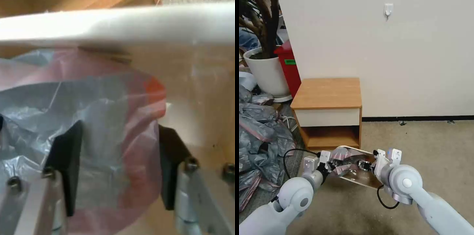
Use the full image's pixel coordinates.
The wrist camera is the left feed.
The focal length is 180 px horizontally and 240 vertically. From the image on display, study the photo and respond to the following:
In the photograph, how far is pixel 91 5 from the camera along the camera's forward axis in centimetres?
44.1

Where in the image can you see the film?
(113,135)

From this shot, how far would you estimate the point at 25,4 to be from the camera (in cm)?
54.3

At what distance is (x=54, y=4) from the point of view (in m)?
0.504

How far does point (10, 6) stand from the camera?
48.6cm

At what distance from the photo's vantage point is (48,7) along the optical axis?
1.686 feet
